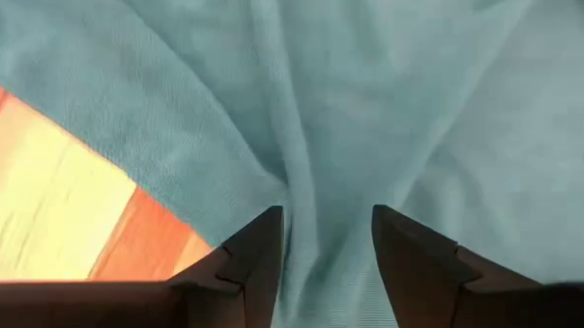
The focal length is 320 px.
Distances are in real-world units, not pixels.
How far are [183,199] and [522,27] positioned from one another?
0.21 metres

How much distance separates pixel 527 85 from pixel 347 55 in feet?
0.36

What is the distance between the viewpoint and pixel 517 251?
0.17 m

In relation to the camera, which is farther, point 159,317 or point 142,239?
point 142,239

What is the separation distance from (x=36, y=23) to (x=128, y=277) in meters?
0.13

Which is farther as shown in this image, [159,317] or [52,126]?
[52,126]

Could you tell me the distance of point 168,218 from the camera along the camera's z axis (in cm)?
16.3

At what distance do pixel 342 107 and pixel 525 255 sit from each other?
134mm

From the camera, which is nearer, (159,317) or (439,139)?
(159,317)

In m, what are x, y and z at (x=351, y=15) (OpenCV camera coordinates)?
(0.032, -0.080, 0.169)

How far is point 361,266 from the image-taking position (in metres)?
0.15

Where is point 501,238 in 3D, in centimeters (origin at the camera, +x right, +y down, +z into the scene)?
(11.7, 4.1, 17.2)

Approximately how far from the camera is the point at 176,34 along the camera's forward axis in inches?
6.30

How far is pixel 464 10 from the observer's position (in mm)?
178

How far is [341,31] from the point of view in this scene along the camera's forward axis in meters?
0.17

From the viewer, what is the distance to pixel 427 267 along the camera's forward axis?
0.227 ft

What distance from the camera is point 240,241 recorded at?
77mm

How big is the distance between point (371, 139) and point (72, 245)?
160mm

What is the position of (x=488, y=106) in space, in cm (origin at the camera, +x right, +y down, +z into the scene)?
(11.2, -3.3, 17.7)

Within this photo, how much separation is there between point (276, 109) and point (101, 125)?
82 mm

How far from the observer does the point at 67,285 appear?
0.116 feet
